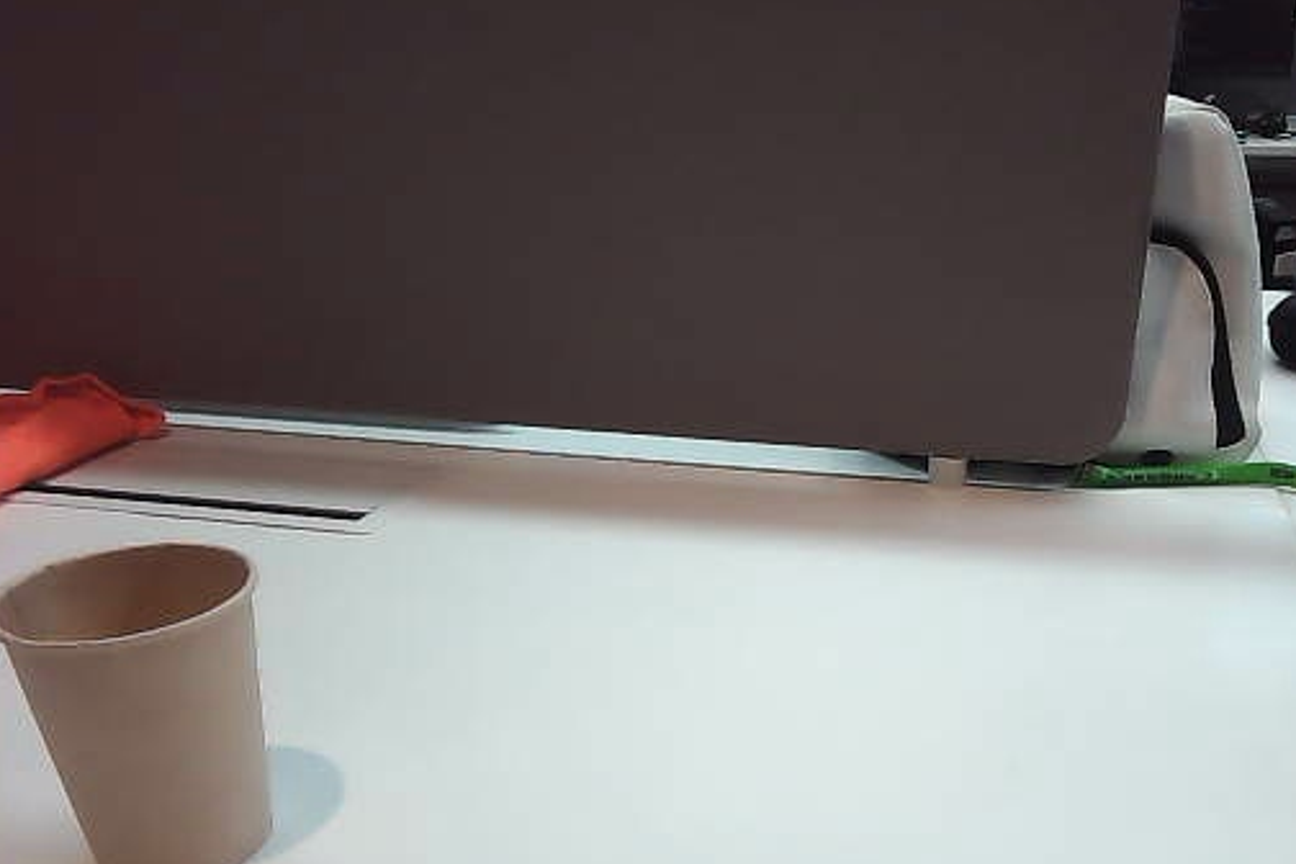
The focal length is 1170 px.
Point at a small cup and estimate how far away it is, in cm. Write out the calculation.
Position in the image: (176, 816)
Opposite edges: (101, 556), (241, 859)
Size in pixels = √((241 − 101)² + (859 − 556)²) = 334 px
Physical size ≈ 11.0 cm
Distance from the camera = focal length × physical size ÷ size in pixels = 1170 × 11.0 ÷ 334 = 38.5 cm
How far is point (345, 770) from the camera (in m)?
0.439
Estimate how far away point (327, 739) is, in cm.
45.8
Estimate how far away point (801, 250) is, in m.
0.675
